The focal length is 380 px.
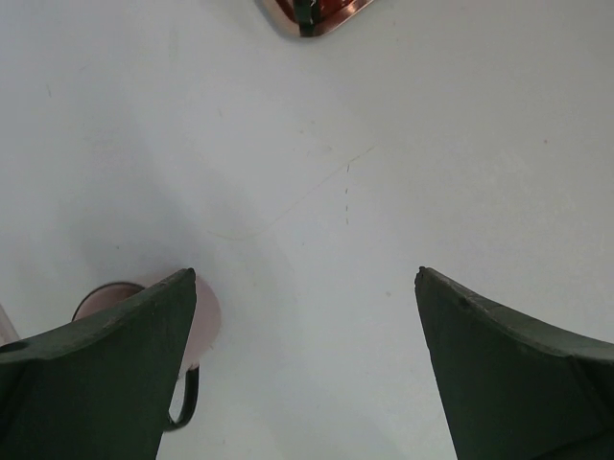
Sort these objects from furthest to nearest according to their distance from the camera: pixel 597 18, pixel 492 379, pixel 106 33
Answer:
pixel 106 33
pixel 597 18
pixel 492 379

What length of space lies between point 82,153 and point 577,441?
40.3cm

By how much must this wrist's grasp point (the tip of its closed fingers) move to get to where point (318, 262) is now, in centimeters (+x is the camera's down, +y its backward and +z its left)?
(0.8, -18.0, -0.9)

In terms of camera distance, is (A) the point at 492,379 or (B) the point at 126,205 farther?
(B) the point at 126,205

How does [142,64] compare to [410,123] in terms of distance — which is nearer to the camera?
[410,123]

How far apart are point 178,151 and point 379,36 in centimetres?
20.3

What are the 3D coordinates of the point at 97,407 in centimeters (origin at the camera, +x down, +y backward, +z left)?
(3.8, -8.1, 4.6)

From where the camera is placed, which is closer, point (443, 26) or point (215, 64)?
point (443, 26)

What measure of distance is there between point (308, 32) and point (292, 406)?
13.00 inches

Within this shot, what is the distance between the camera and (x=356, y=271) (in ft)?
1.070

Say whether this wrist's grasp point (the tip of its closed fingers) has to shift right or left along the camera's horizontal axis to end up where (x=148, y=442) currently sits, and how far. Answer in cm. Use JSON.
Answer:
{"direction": "left", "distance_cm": 4.4}

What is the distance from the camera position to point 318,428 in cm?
33.6

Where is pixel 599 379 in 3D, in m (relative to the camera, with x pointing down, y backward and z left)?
(0.022, -0.055, -0.043)

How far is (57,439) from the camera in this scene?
0.070m

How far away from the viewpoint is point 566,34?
29.9 centimetres

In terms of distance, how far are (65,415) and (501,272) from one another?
31.9 centimetres

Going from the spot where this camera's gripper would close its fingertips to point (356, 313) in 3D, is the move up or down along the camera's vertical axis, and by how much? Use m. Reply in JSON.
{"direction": "down", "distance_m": 0.053}

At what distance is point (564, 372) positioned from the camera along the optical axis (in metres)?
0.062

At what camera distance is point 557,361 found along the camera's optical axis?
64 millimetres

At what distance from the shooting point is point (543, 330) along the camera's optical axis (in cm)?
8.4

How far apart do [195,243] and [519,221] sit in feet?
0.923

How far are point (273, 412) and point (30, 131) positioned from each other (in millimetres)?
352

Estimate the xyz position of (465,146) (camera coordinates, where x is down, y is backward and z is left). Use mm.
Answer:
(-73, -312, -130)

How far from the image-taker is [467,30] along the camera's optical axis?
30.8 centimetres

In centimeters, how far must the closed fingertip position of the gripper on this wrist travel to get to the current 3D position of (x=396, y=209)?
19.1

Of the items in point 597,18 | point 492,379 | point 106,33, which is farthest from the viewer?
point 106,33

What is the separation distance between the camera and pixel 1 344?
0.370 m
